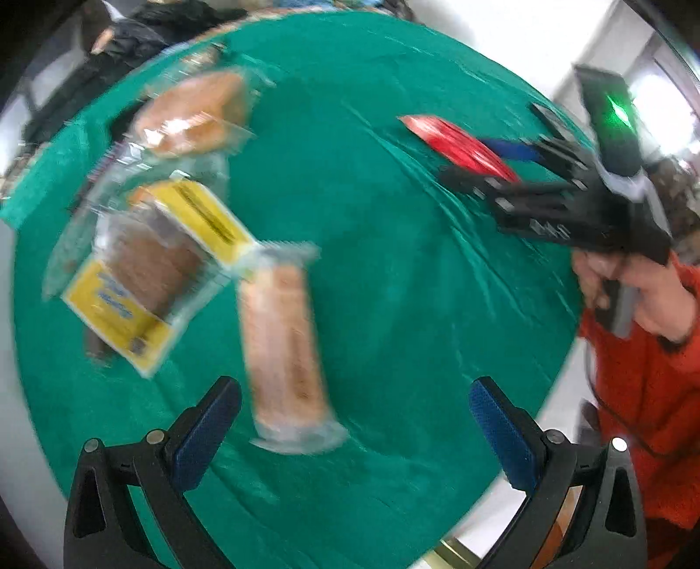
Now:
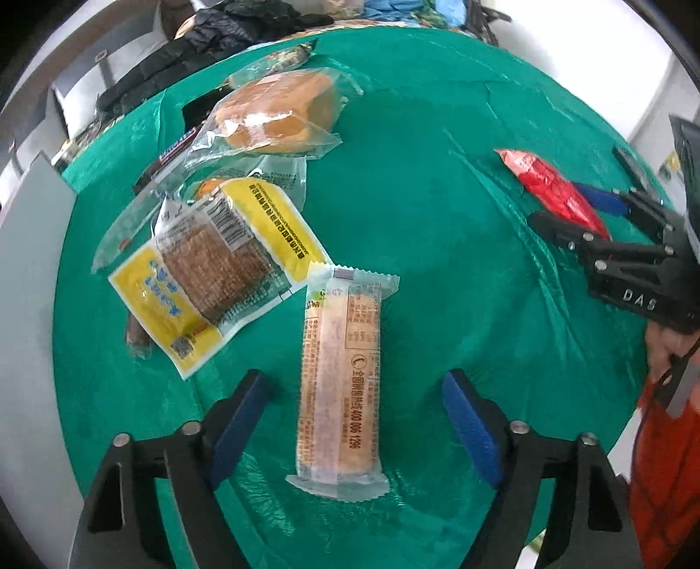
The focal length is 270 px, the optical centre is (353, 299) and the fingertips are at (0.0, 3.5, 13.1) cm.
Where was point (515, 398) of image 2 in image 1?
[444, 336]
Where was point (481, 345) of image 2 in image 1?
[405, 293]
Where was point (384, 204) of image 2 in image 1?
[300, 182]
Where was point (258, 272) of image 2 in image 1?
[194, 263]
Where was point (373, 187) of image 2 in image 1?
[288, 169]
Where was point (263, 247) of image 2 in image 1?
[195, 241]
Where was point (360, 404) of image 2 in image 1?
[302, 361]
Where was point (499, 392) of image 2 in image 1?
[428, 333]
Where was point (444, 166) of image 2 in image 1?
[352, 140]
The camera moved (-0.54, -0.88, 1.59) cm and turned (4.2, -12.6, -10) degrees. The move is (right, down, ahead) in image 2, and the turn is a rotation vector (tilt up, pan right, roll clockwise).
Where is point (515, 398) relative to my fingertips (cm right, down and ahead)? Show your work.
In image 1: (444, 336)
Lens distortion: too large to triangulate
Depth by eye: about 11.3 cm
Right of the camera: about 8.2 cm
Down from the camera: about 5.1 cm
Offset = (right, down, depth) - fingertips = (8.2, 5.1, 11.3) - (0.0, 3.5, 13.1) = (8.2, 1.6, -1.8) cm
Would closing now pinch that exact spot? no
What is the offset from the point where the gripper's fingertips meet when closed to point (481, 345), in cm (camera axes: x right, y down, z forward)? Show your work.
In image 1: (405, 293)
Lens distortion: too large to triangulate
Depth by eye: about 12.4 cm
Right of the camera: about 6.5 cm
Down from the camera: about 2.3 cm
Offset = (right, down, depth) - fingertips = (6.5, 2.3, 12.4) - (0.0, 3.5, 13.1) = (6.5, -1.2, -0.7) cm
Would closing now pinch that exact spot? no
